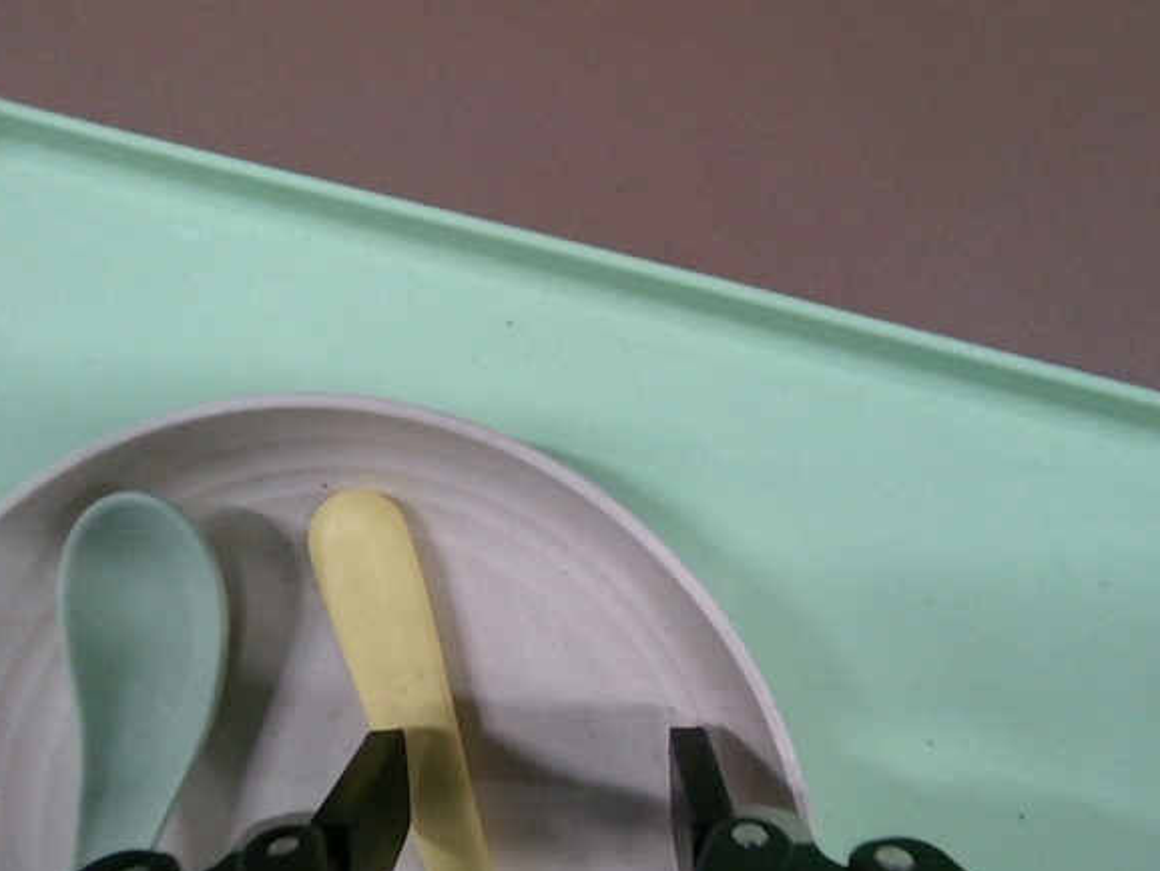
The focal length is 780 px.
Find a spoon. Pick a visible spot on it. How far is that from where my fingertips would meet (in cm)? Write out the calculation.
Where the fingertips would meet: at (537, 767), depth ~ 16.4 cm
Spoon: at (139, 576), depth ~ 16.3 cm
Forward = object depth - fingertip depth = 16.3 - 16.4 = -0.1 cm
Right of the fingertips ~ -8.4 cm
Down from the fingertips ~ -4.0 cm
Total distance = sqrt(forward**2 + right**2 + down**2) = sqrt((-0.1)**2 + (-8.4)**2 + (-4.0)**2) = 9.3 cm
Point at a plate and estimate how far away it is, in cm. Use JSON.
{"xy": [587, 643], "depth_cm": 17.0}
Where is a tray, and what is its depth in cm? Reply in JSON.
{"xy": [956, 542], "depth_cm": 16.7}
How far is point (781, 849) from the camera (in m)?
0.111
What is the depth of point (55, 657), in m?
0.170
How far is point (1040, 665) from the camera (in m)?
0.165
